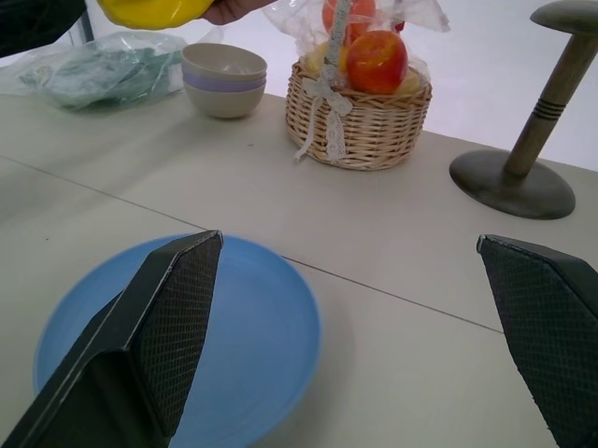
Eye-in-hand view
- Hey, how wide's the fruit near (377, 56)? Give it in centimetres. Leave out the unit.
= 6.9
